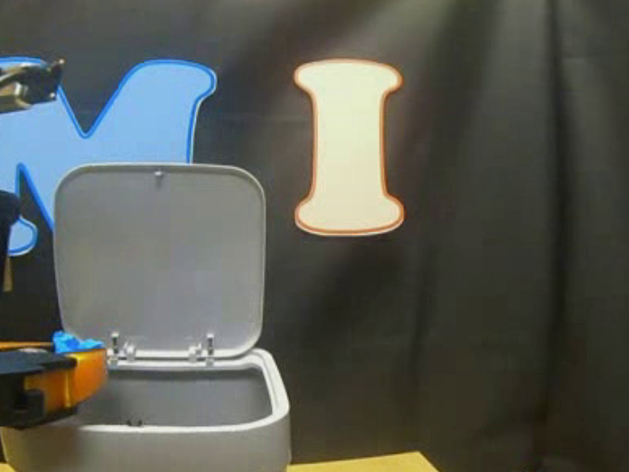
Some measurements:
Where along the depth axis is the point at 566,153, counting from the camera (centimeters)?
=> 80.3 cm, roughly.
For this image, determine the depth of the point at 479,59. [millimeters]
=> Around 805 mm.
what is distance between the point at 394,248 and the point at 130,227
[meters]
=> approx 0.441 m
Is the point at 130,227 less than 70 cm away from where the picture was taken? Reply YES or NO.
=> YES.
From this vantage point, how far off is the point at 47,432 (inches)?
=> 10.9 in, roughly.
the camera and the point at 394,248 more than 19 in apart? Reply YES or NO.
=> YES.
